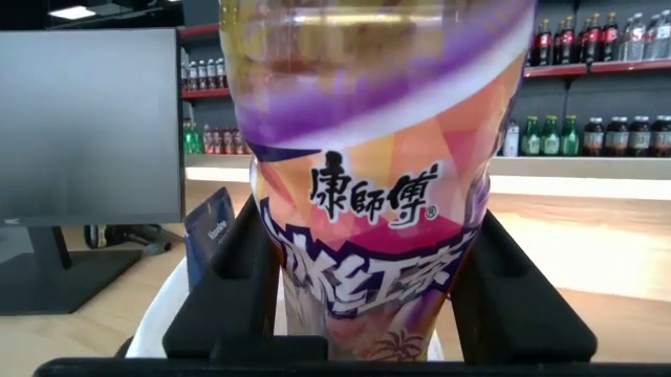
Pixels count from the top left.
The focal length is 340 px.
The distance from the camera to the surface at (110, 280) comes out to 546 millimetres.
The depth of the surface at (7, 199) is 513 millimetres.
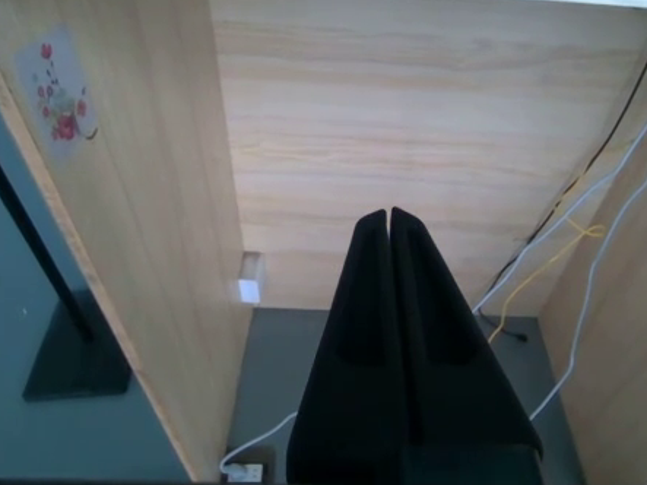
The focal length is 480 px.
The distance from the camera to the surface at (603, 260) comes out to 892 millimetres.
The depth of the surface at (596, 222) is 923 millimetres.
